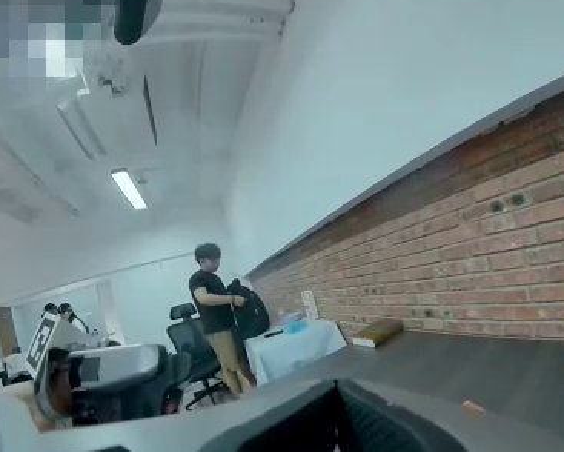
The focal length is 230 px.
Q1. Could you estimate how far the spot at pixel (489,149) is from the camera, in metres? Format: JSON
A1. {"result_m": 0.521}

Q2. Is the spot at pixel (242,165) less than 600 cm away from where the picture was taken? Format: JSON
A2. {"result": true}

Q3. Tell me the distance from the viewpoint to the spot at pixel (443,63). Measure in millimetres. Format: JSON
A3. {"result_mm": 516}

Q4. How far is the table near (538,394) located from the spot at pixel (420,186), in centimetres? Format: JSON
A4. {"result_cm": 76.7}

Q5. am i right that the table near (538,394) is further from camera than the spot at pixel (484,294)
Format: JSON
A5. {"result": false}

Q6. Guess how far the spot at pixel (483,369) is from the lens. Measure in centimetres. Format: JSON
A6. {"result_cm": 39.2}

